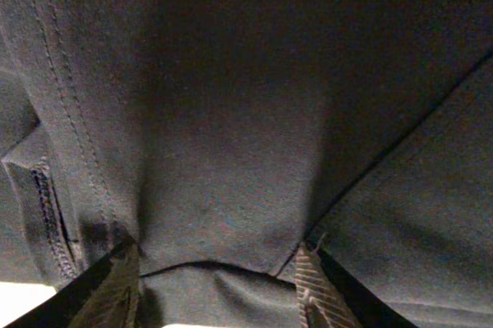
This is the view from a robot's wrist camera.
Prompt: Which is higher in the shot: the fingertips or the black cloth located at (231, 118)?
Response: the black cloth located at (231, 118)

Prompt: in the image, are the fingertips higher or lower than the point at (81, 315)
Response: higher

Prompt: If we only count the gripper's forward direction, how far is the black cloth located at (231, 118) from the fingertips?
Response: roughly 1.1 cm

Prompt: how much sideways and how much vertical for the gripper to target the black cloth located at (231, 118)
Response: right: 0.4 cm, then up: 4.2 cm

